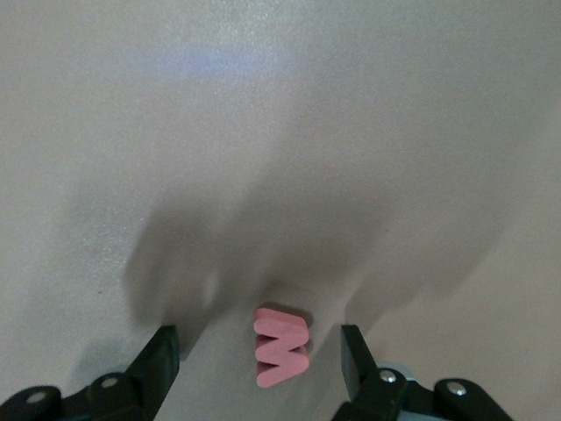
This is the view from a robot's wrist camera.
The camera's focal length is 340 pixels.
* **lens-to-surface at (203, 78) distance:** 12.4 centimeters
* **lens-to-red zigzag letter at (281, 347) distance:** 14.7 centimeters
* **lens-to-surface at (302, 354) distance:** 15.0 centimeters
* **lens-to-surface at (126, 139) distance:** 12.7 centimeters
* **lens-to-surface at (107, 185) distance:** 13.0 centimeters
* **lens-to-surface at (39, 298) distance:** 13.8 centimeters
